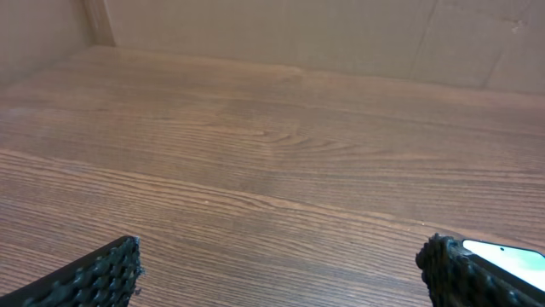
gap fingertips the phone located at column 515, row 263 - 11.0 inches
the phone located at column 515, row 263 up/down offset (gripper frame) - 5.0 inches down
